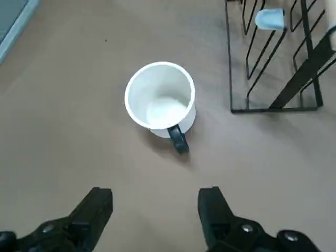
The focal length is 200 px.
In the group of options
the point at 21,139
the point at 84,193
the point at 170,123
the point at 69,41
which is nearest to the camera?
the point at 170,123

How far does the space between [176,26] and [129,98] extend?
0.671 ft

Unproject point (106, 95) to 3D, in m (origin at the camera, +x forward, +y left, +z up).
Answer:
(0.380, 0.117, 0.062)

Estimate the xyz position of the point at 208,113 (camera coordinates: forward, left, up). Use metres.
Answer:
(0.336, -0.064, 0.025)

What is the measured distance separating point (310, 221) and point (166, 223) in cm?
19.8

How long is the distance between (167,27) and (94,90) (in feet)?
0.612

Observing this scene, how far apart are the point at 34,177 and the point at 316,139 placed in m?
0.471

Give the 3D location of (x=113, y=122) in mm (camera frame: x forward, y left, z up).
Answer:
(363, 101, 10)

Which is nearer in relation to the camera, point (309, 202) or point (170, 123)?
point (170, 123)

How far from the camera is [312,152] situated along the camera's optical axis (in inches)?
11.54

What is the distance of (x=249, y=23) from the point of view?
1.105 ft

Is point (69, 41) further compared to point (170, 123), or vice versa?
point (69, 41)

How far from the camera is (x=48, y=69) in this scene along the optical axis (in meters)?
0.421

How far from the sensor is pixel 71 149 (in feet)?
1.199

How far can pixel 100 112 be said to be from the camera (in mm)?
373

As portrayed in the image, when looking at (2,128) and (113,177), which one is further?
(2,128)

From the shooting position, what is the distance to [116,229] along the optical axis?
1.038ft

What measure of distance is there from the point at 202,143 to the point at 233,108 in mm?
76

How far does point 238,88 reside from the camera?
337 mm

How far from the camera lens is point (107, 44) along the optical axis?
0.410 m

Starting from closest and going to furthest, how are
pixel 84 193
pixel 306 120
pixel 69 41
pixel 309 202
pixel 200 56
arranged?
pixel 309 202 < pixel 306 120 < pixel 84 193 < pixel 200 56 < pixel 69 41

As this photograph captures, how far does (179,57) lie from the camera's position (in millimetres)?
372

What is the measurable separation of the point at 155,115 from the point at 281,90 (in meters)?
0.208
